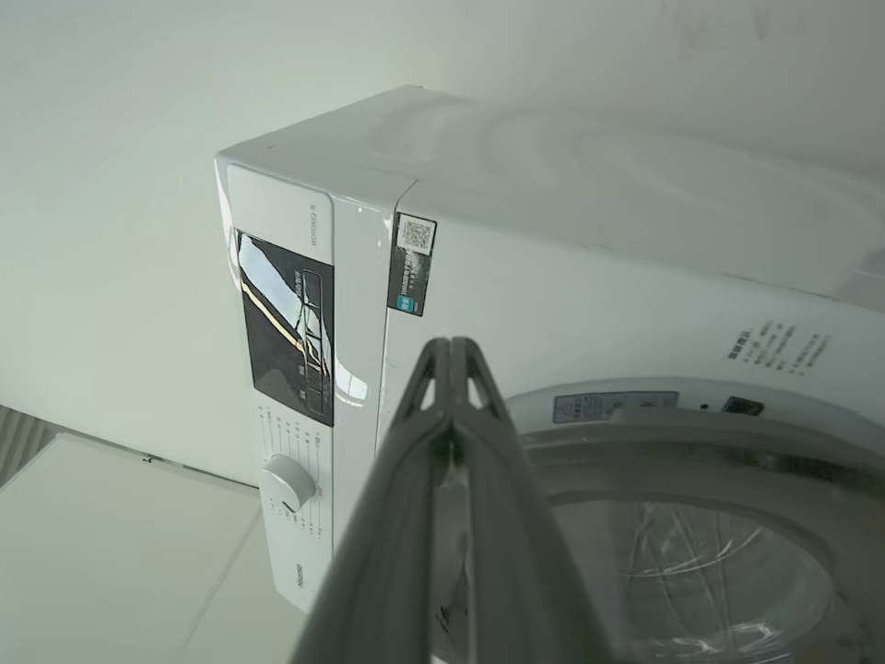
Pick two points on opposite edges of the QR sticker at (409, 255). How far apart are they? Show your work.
Physical size ≈ 6.4 cm
Edges: (401, 311), (416, 216)
Size in pixels = √((416 − 401)² + (311 − 216)²) = 96 px
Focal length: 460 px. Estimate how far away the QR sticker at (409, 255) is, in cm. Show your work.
Depth = focal length × physical size ÷ size in pixels = 460 × 6.4 ÷ 96 = 30.7 cm
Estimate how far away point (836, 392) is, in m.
0.272
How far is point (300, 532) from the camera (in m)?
0.504
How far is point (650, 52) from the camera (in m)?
0.682
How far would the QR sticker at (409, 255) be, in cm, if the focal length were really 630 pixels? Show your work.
Depth = focal length × physical size ÷ size in pixels = 630 × 6.4 ÷ 96 = 42.0 cm
